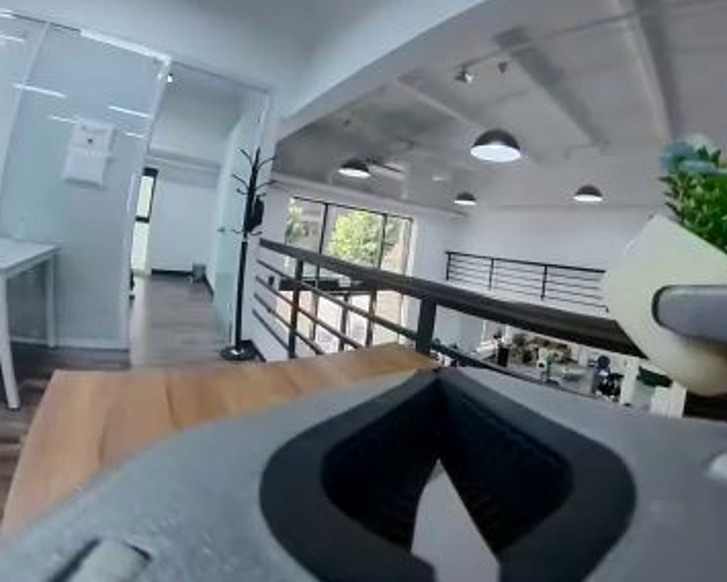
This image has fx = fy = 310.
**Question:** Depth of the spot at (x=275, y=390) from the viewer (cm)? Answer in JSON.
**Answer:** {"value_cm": 77.8}

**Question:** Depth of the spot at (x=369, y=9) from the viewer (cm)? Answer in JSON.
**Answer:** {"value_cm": 163.7}

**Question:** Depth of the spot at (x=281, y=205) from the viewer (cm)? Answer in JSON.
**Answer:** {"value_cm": 607.2}

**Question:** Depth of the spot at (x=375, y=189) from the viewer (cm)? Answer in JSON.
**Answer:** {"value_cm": 655.2}

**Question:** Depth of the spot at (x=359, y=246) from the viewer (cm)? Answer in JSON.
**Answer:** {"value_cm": 718.3}

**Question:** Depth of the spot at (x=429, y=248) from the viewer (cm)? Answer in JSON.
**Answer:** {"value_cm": 776.7}

